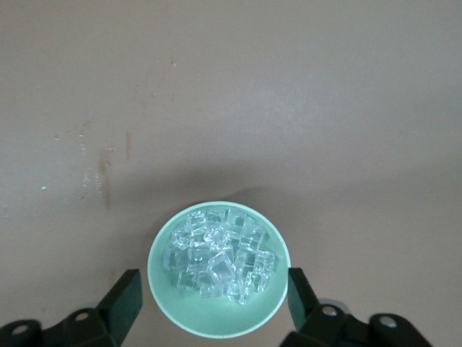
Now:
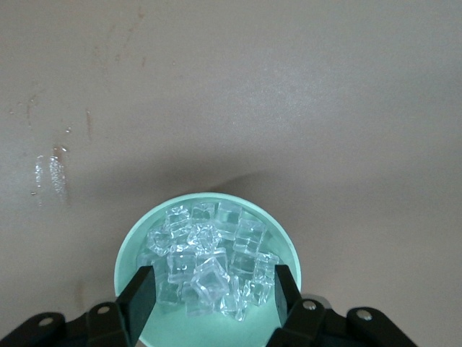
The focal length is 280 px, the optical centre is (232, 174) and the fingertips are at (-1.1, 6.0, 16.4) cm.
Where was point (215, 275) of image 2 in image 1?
[225, 264]
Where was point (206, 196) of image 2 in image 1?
[219, 204]
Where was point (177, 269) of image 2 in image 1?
[195, 259]
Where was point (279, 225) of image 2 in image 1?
[275, 228]
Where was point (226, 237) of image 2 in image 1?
[233, 237]
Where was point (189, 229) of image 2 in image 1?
[205, 229]
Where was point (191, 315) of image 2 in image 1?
[204, 298]
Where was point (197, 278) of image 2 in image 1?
[210, 267]
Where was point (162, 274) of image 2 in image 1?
[182, 265]
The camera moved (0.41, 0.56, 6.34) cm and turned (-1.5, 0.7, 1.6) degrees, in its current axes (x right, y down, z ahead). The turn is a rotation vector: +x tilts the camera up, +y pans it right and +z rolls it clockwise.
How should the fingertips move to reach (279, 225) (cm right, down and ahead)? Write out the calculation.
In image 1: (275, 228)
Lens distortion: small
Corrected for the turn = (275, 228) rotated by (1.5, -0.7, -1.6) degrees = (273, 219)
Disparity in x = 273 - 279 = -6 px, too small to triangulate
Estimated depth ~ 20.2 cm
Right of the camera = (x - centre x) * depth / focal length = (279 - 232) * 20.2 / 280 = 3.4 cm
Down from the camera = (y - centre y) * depth / focal length = (225 - 174) * 20.2 / 280 = 3.7 cm
From the fingertips = (right, down, depth) - fingertips = (3.4, 3.7, 20.2) - (-1.1, 6.0, 16.4) = (4.5, -2.3, 3.8) cm
Is that point where the fingertips would close? no
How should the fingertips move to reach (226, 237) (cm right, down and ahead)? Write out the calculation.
In image 1: (233, 237)
Lens distortion: small
Corrected for the turn = (233, 237) rotated by (1.5, -0.7, -1.6) degrees = (231, 229)
Disparity in y = 229 - 237 = -8 px, too small to triangulate
Estimated depth ~ 22.5 cm
Right of the camera = (x - centre x) * depth / focal length = (226 - 232) * 22.5 / 280 = -0.5 cm
Down from the camera = (y - centre y) * depth / focal length = (237 - 174) * 22.5 / 280 = 5.1 cm
From the fingertips = (right, down, depth) - fingertips = (-0.5, 5.1, 22.5) - (-1.1, 6.0, 16.4) = (0.6, -0.9, 6.1) cm
Is that point where the fingertips would close? no
